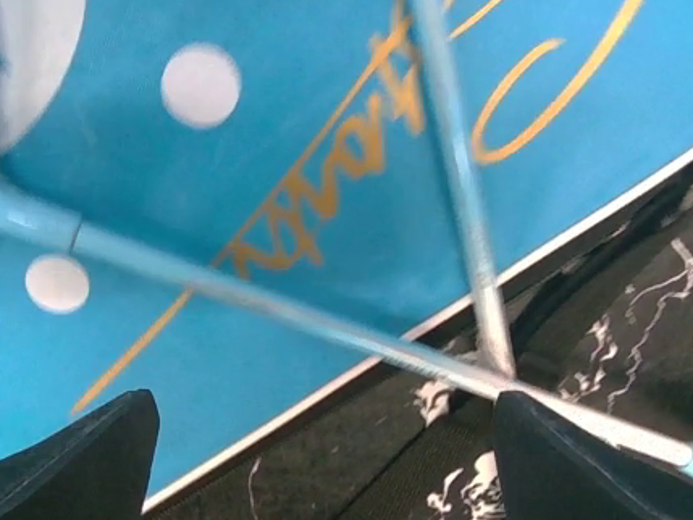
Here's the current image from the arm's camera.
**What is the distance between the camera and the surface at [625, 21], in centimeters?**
16.6 centimeters

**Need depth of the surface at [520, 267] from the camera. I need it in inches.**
7.4 inches

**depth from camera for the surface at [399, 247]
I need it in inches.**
7.2 inches

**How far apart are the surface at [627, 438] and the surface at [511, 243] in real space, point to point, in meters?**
0.071 meters

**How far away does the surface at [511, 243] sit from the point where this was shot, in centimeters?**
18.6 centimeters

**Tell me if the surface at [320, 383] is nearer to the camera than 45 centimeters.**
yes

